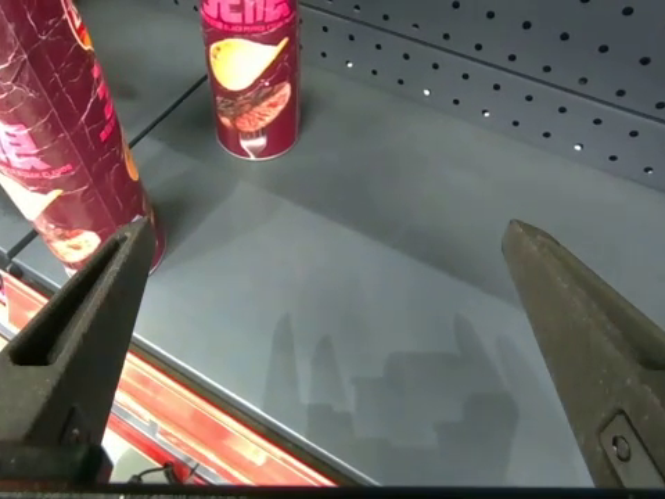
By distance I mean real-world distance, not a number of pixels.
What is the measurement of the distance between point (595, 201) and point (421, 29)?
18.2 centimetres

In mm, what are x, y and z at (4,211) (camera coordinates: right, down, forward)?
(-228, -26, 298)

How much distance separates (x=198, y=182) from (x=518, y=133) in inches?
10.04

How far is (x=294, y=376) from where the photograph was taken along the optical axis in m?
0.25

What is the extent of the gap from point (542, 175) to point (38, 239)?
366 mm

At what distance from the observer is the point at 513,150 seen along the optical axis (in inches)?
14.84

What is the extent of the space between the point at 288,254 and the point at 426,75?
0.645ft

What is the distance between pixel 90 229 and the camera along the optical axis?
0.21 meters

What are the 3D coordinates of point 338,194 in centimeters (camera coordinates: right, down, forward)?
(0.4, -3.9, 33.2)

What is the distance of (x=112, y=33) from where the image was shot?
0.42 meters

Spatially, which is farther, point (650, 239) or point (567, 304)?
point (650, 239)

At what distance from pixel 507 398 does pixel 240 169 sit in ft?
0.75

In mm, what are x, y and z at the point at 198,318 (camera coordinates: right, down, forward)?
(-80, 41, 266)

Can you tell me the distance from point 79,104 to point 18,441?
0.470ft

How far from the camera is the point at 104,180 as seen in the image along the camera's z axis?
196 mm

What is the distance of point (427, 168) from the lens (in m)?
0.35

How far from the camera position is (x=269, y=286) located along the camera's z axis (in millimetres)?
284

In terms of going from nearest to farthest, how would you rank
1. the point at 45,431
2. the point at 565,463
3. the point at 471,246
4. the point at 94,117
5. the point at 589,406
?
1. the point at 45,431
2. the point at 589,406
3. the point at 94,117
4. the point at 565,463
5. the point at 471,246

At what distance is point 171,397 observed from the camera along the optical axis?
9.80 inches

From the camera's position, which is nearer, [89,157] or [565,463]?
[89,157]

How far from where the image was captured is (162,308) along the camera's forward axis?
0.27 m

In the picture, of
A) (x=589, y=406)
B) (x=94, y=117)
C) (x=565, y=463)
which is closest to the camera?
(x=589, y=406)

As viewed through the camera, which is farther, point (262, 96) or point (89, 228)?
point (262, 96)
